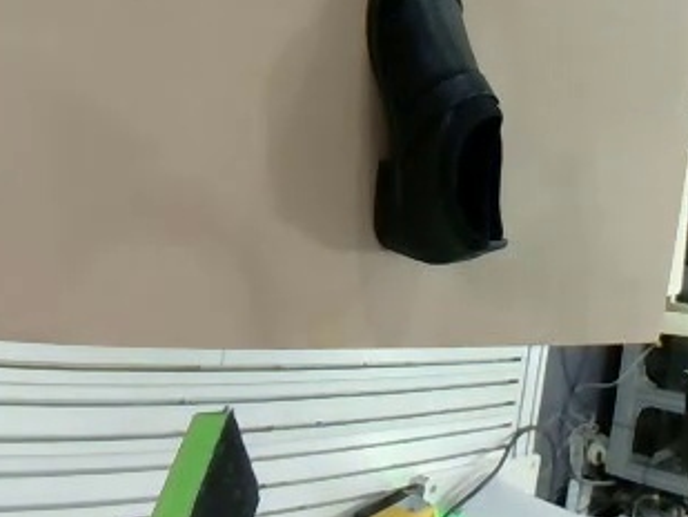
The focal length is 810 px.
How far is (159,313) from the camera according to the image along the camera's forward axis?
52.3cm

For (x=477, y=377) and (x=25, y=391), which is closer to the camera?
(x=25, y=391)

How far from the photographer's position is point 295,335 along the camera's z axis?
23.81 inches

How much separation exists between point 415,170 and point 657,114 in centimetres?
51.0

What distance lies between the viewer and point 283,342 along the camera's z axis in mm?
600

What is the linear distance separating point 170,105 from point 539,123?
0.408 metres

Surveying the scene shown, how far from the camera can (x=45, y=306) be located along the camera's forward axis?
1.539 ft

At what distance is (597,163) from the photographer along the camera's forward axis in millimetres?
864

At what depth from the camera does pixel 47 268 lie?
466 millimetres

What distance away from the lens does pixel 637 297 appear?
38.23 inches

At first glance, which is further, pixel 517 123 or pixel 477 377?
pixel 477 377

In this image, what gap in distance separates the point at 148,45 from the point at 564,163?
1.593 feet

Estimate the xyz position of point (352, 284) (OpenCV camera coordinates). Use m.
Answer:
(0.007, 0.020, 0.639)

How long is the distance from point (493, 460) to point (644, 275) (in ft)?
1.017

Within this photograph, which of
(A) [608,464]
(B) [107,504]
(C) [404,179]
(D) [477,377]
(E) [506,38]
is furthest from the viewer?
(A) [608,464]

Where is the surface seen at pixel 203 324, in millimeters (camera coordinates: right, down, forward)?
(-96, 45, 549)

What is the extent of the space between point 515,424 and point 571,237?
0.322m

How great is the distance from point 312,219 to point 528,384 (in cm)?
57.4

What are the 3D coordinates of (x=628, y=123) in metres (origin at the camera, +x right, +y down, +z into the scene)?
(0.332, -0.156, 0.897)

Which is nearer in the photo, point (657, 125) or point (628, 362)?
point (657, 125)

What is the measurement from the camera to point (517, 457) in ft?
3.493

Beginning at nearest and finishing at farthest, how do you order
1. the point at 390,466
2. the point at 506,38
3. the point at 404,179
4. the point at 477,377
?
1. the point at 404,179
2. the point at 506,38
3. the point at 390,466
4. the point at 477,377

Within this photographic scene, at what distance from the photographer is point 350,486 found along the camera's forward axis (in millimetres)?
865
